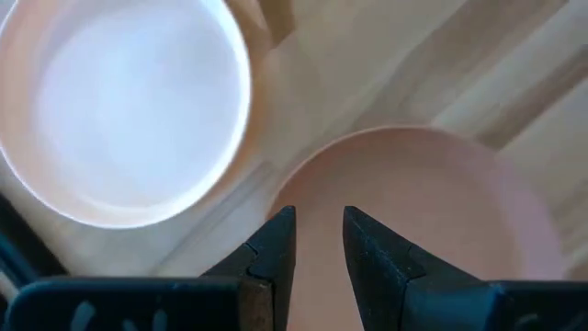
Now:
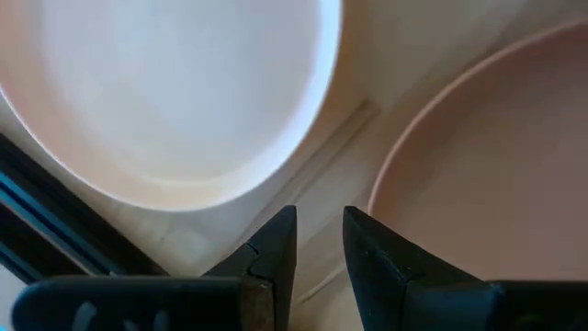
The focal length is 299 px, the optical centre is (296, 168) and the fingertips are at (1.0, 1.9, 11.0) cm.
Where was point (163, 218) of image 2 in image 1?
[98, 235]
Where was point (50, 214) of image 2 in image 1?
out of view
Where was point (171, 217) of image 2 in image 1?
[105, 235]
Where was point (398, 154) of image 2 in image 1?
[286, 187]
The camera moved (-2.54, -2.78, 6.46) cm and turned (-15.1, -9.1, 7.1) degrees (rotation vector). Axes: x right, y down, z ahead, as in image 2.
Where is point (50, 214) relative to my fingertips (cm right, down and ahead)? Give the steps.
Match in image 1: out of view, so can't triangulate
Depth: about 19.6 cm
Right of the camera: about -16.3 cm
Down from the camera: about 3.1 cm
From the fingertips = (right, down, depth) - fingertips = (-16.3, 3.1, 19.6) - (1.0, 1.9, 11.0) = (-17.3, 1.2, 8.6) cm
Between the fingers? no
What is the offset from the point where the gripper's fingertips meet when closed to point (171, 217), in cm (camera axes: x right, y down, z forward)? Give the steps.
Match in image 1: (105, 235)
Lens distortion: small
Without the rotation = (105, 235) rotated by (15.1, 9.1, -7.1) degrees = (175, 171)
Shift in y = 171 - 217 = -46 px
Pixels from centre = 171 - 168 = 3 px
Depth = (focal length * move down - pixels from centre * move ahead) / shift = (299 * (-2.78) - 3 * 6.46) / (-46) = (-831.22 - 19.38) / (-46) = -850.6 / (-46) = 18.5 cm
Right of the camera = (x - centre x) * depth / focal length = (171 - 296) * 18.5 / 299 = -7.7 cm
Down from the camera = (y - centre y) * depth / focal length = (217 - 168) * 18.5 / 299 = 3.0 cm
From the fingertips = (right, down, depth) - fingertips = (-7.7, 3.0, 18.5) - (1.0, 1.9, 11.0) = (-8.7, 1.1, 7.5) cm
Between the fingers? no
